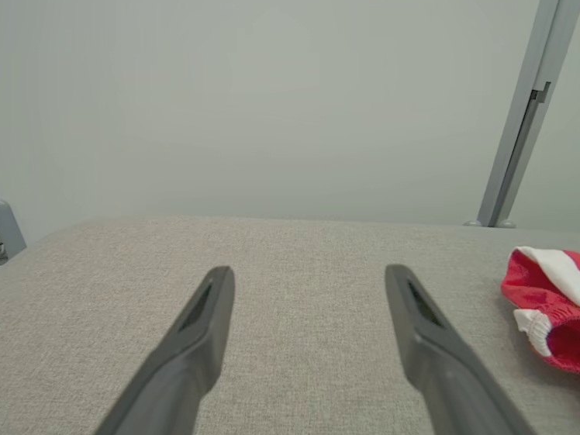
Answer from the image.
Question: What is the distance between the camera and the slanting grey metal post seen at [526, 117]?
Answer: About 660 millimetres.

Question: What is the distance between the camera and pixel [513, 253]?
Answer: About 300 millimetres.

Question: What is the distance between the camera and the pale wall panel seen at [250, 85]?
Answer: About 666 millimetres.

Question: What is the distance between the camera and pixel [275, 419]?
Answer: About 210 millimetres.

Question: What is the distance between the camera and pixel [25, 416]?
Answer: About 218 millimetres.

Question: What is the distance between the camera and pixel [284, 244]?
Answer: About 397 millimetres.

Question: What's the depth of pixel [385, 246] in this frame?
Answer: About 392 millimetres.

